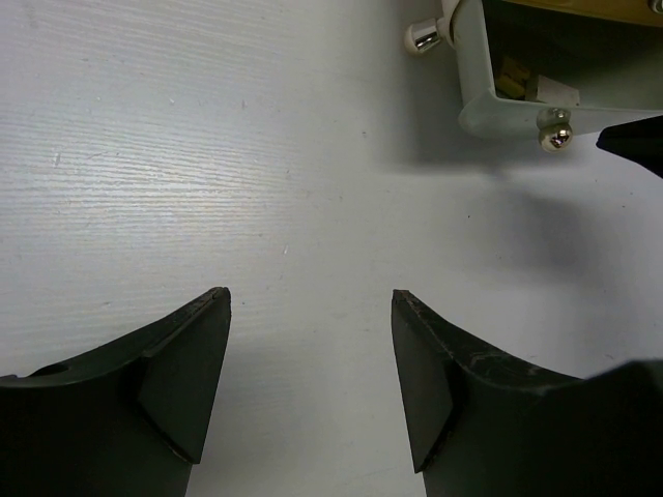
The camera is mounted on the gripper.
(1) Estimate the camera's range to pixel [110, 318]. Use a full sentence.
Solution: The distance between the camera and pixel [110, 318] comes out to 22.5cm.
(2) Estimate the camera's range to the tabletop at [207, 155]. Use a full sentence.
Solution: The distance between the camera and the tabletop at [207, 155] comes out to 25.2cm.
(3) Estimate the camera's range to pixel [551, 32]. Use a full sentence.
Solution: The distance between the camera and pixel [551, 32] comes out to 34.0cm.
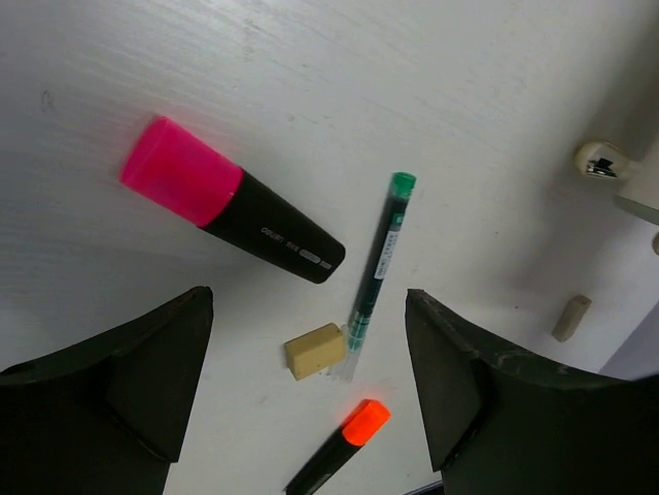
(4) Estimate the camera's range to the small tan eraser at [315, 351]. Use a full sentence.
Solution: The distance between the camera and the small tan eraser at [315, 351] comes out to 22.6cm.
(5) Estimate the camera's range to the short black pink-ended highlighter at [232, 201]. Use a full sentence.
Solution: The distance between the camera and the short black pink-ended highlighter at [232, 201] comes out to 14.6cm.
(6) Estimate the camera's range to the thin pale pen at [376, 258]. Use a full sentence.
Solution: The distance between the camera and the thin pale pen at [376, 258] comes out to 22.6cm.
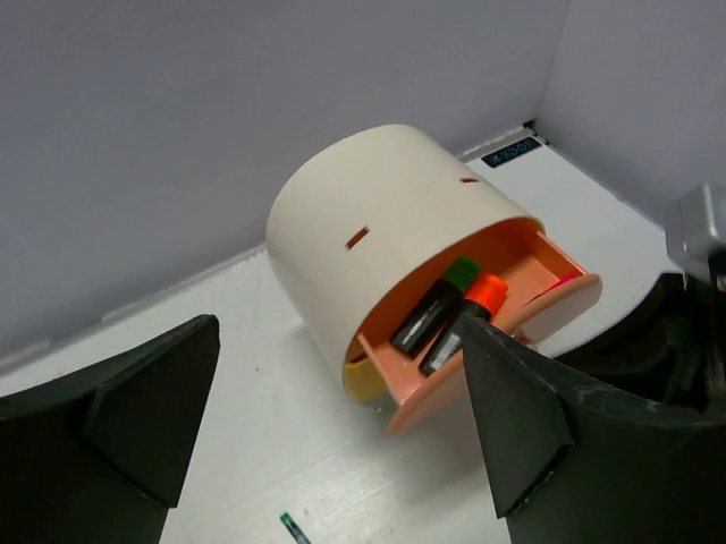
(7) Estimate the camera's range to the yellow drawer at [361, 381]. Use a full sentence.
Solution: The distance between the camera and the yellow drawer at [361, 381] comes out to 39.4cm.
(8) Estimate the camera's range to the green-ended highlighter at [431, 304]. Use a full sentence.
Solution: The distance between the camera and the green-ended highlighter at [431, 304] comes out to 37.3cm.
(9) Estimate the camera's range to pixel [710, 244]. Use a full sentence.
Solution: The distance between the camera and pixel [710, 244] comes out to 19.3cm.
